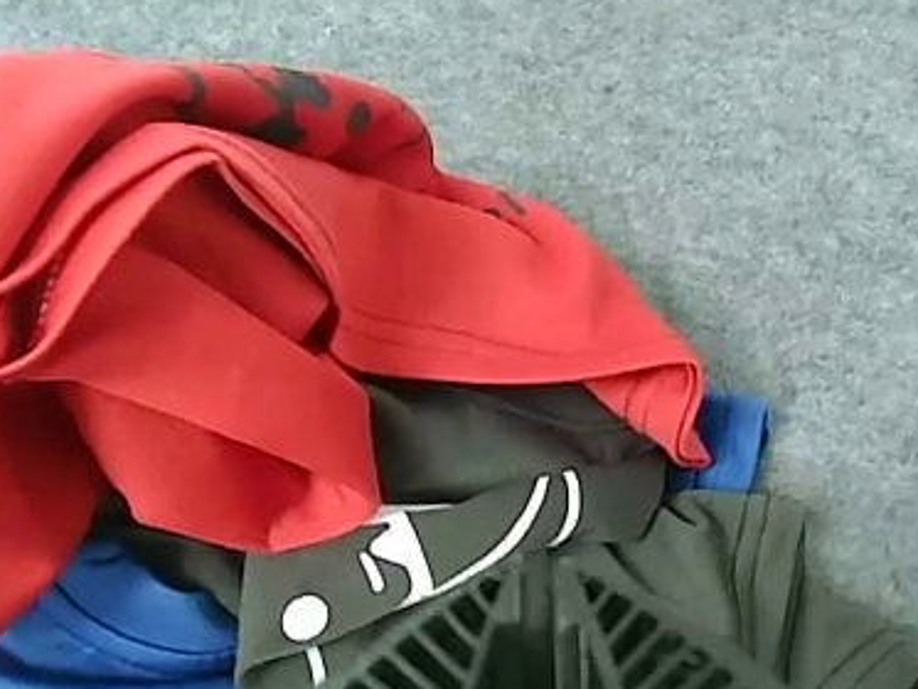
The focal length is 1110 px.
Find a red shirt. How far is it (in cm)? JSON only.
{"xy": [161, 276], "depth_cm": 21.4}
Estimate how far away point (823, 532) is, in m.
0.356
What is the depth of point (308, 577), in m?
0.261
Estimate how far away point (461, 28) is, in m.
0.452
